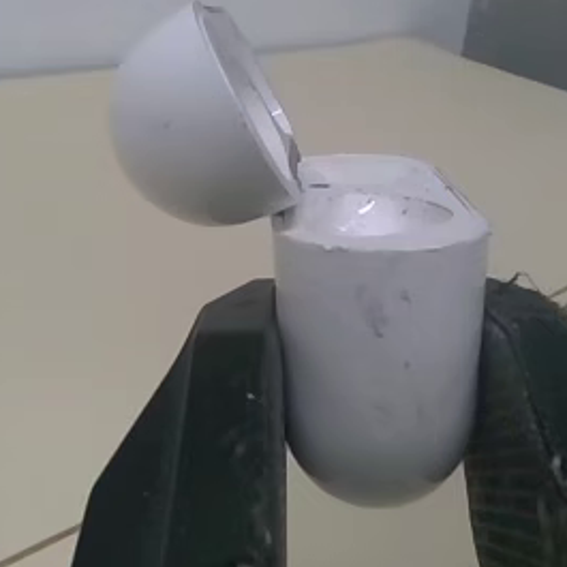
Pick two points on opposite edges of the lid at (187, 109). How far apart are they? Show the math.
True span ~ 1.9 cm
Edge pixels: (150, 34), (244, 221)
Apparent span = sqrt((244 - 150)**2 + (221 - 34)**2) = 209 px
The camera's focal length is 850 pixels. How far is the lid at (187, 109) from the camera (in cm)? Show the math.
Depth = focal length * true span / apparent span = 850 * 1.9 / 209 = 7.7 cm
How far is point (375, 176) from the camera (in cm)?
8.3
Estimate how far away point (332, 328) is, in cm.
7.4
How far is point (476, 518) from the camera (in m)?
0.081
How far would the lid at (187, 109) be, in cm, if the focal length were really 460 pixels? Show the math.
Depth = focal length * true span / apparent span = 460 * 1.9 / 209 = 4.2 cm
